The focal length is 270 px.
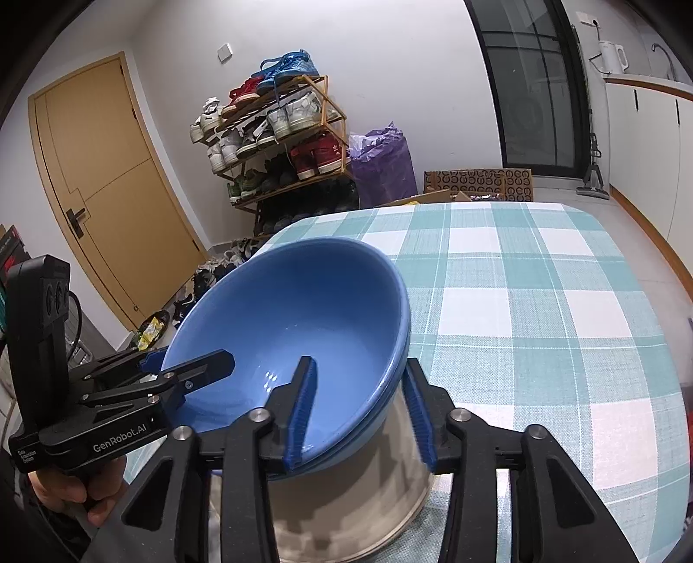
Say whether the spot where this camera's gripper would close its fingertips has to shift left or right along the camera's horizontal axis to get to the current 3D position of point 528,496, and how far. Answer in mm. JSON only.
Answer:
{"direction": "right", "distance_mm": 44}

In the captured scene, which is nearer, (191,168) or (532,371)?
(532,371)

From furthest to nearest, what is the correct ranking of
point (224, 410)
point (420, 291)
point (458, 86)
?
point (458, 86), point (420, 291), point (224, 410)

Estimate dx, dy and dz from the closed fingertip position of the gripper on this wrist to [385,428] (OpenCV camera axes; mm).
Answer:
(18, 59, 52)

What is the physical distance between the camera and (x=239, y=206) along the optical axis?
1.244m

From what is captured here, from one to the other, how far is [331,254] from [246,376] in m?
0.119

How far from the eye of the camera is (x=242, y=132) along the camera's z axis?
3.241 ft

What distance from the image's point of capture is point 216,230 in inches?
73.00

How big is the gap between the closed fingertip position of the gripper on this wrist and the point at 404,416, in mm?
81

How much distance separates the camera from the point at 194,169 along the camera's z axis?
1.482 metres

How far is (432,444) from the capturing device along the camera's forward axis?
0.226 ft

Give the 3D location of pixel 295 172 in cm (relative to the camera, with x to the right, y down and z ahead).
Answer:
(-27.7, -55.2, 104.1)

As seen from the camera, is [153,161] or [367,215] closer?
[367,215]

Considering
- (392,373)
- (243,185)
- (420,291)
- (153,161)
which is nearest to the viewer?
(392,373)

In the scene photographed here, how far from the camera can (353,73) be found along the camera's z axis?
0.834 metres

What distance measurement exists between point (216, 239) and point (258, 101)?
140.1 cm

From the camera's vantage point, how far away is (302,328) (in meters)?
0.214

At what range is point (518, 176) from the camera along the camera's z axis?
901mm

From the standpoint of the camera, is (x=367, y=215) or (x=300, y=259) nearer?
(x=300, y=259)

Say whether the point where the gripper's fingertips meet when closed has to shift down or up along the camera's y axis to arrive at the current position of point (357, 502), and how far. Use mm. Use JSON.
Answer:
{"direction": "down", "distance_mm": 102}

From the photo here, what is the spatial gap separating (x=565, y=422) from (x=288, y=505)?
22.5 centimetres

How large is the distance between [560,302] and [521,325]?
0.064 m

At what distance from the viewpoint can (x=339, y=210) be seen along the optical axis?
3.596ft

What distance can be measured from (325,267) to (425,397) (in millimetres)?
131

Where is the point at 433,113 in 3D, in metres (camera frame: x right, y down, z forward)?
(0.311, -0.778, 0.881)

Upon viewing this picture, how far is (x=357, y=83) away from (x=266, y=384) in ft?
3.940

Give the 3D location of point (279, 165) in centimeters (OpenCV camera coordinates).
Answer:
(-37.1, -62.3, 108.6)
